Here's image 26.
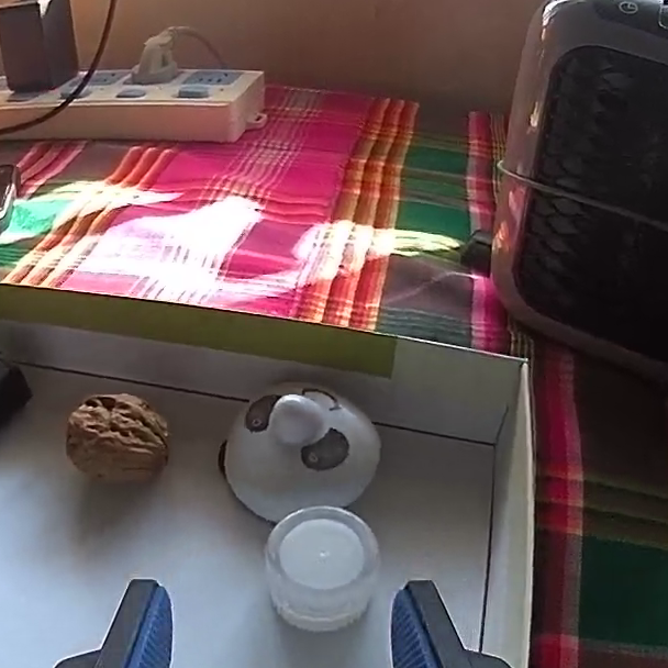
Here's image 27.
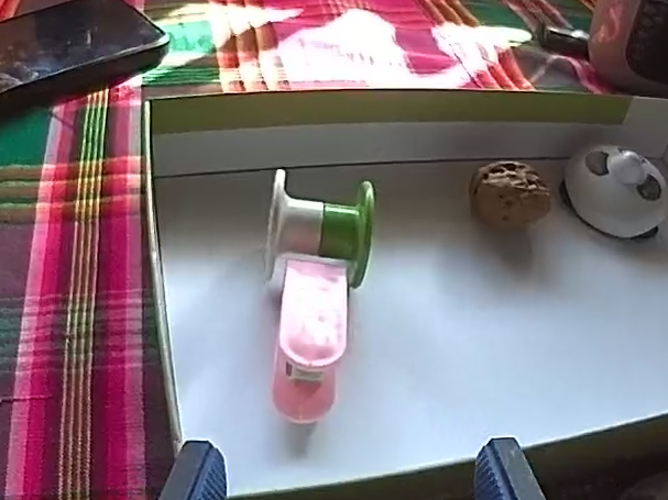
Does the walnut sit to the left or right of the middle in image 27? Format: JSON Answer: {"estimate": "right"}
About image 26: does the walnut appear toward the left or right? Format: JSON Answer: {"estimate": "left"}
